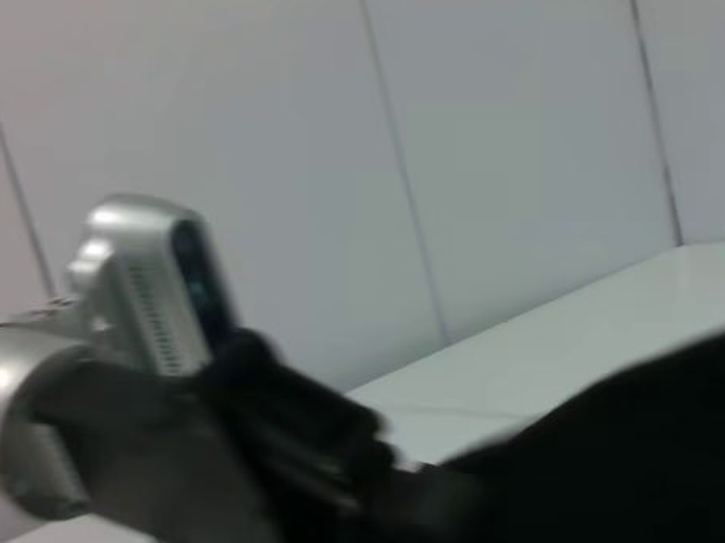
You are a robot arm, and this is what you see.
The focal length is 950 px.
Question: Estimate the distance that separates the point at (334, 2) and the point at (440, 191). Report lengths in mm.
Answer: ~237 millimetres

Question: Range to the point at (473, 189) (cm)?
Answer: ~112 centimetres

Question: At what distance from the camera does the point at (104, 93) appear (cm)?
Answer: ~89 centimetres

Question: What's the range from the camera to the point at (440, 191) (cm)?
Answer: ~110 centimetres

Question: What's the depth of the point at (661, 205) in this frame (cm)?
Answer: ~130 centimetres

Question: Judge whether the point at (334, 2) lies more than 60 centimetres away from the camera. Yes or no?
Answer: yes

